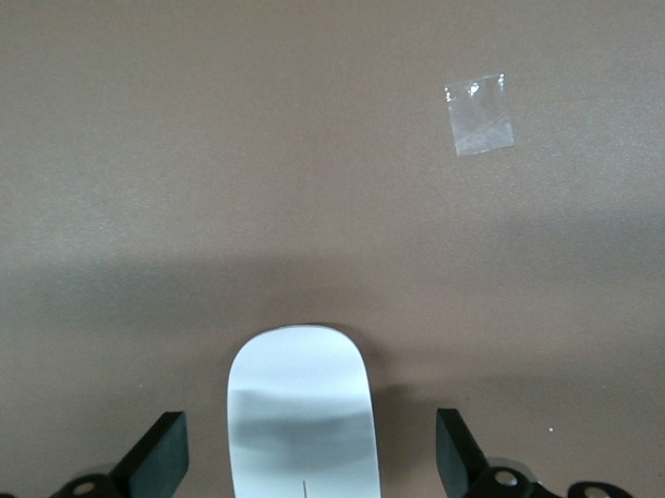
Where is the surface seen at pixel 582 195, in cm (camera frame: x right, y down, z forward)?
(10.0, -2.1, 16.7)

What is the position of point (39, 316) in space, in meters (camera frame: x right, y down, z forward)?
(-0.127, 0.029, 0.183)

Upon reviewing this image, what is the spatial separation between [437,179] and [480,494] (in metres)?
0.11

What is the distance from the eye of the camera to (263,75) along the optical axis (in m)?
0.17

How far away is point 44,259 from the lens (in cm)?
18.1

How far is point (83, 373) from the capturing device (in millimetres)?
184

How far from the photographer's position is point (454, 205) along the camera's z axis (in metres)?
0.17

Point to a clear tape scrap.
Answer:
(479, 114)

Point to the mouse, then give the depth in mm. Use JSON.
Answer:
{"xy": [303, 423], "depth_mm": 170}

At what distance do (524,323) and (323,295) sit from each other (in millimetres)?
84

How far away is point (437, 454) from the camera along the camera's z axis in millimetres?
143

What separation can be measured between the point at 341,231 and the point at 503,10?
10.6cm

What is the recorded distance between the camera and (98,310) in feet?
0.59

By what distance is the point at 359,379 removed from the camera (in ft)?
0.55

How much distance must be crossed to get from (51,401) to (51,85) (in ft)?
0.44

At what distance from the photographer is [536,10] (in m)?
0.16
